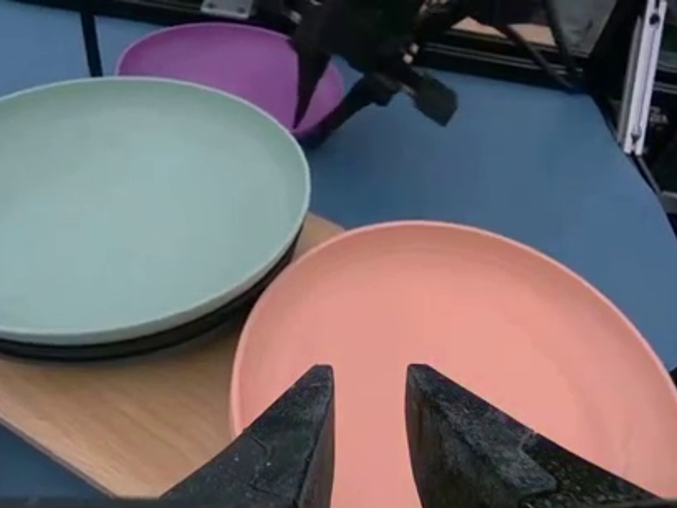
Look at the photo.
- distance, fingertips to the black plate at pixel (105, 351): 13.3 cm
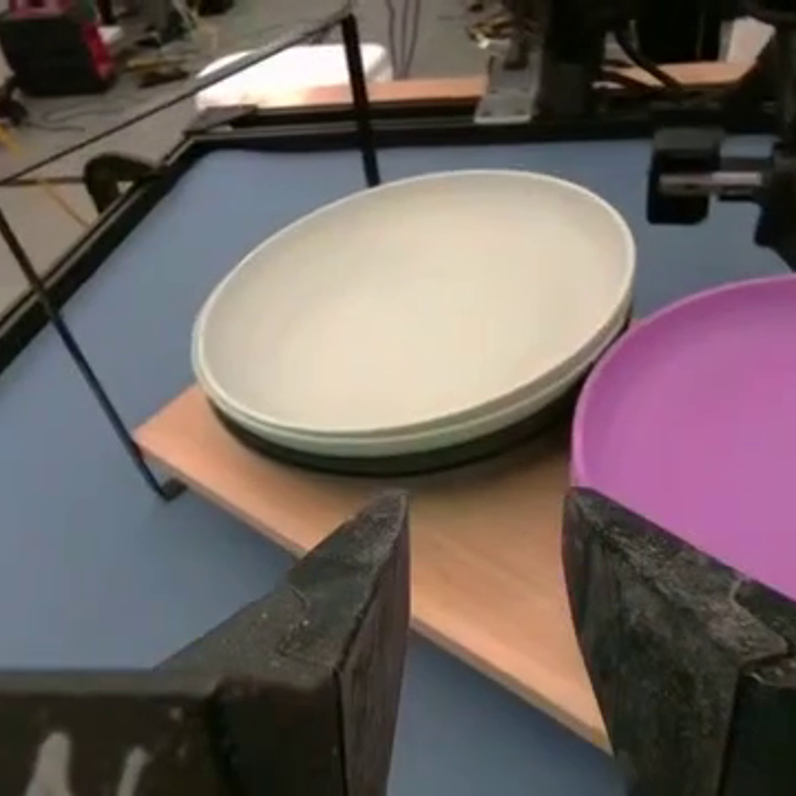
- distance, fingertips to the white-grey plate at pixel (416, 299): 26.4 cm
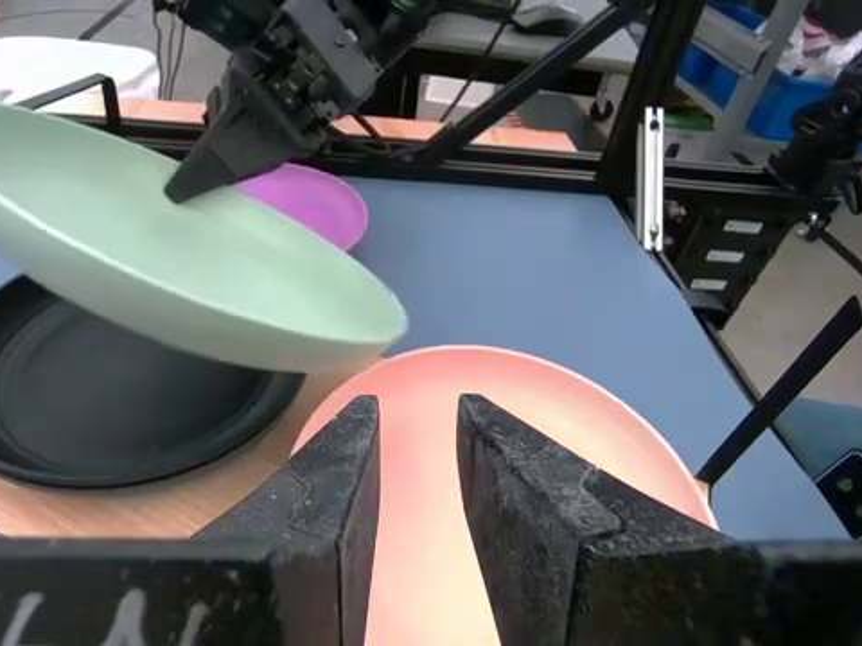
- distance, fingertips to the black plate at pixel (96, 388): 26.8 cm
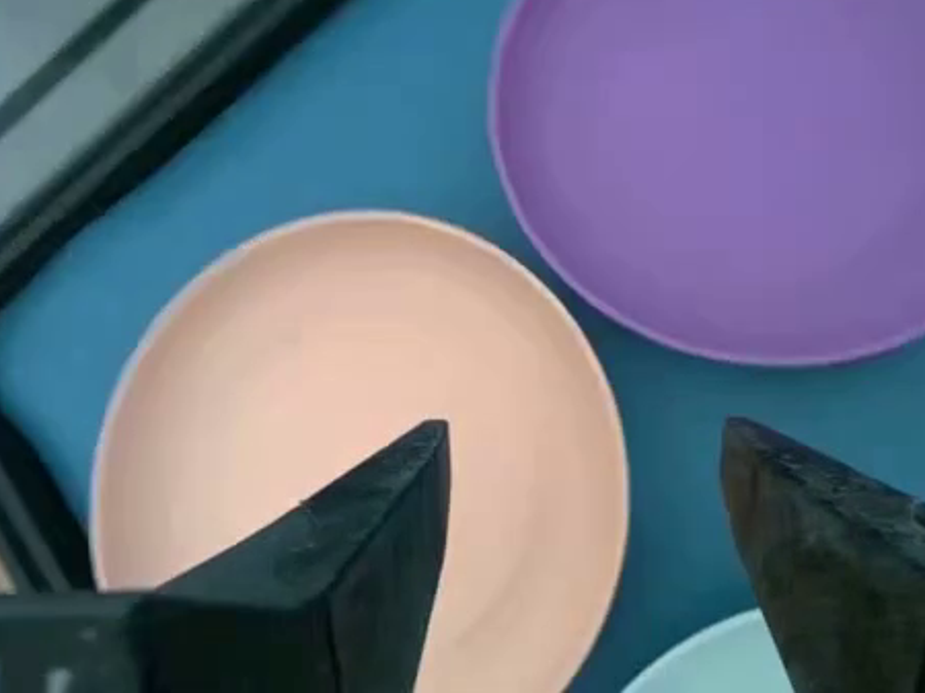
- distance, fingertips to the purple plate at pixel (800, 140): 17.6 cm
